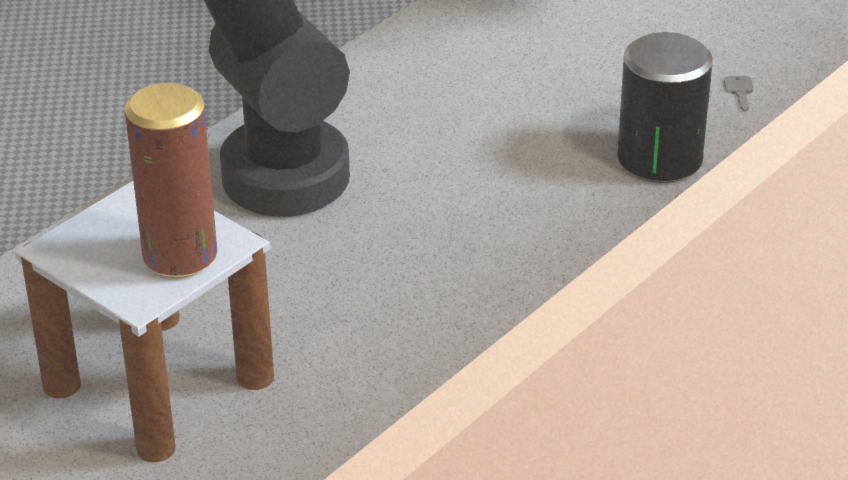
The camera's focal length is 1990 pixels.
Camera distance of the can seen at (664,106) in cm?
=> around 165 cm
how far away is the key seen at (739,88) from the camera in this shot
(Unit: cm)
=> around 181 cm
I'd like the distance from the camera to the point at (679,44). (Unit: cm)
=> around 167 cm
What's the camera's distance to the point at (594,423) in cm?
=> around 76 cm
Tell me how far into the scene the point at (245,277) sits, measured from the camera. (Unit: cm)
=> around 143 cm
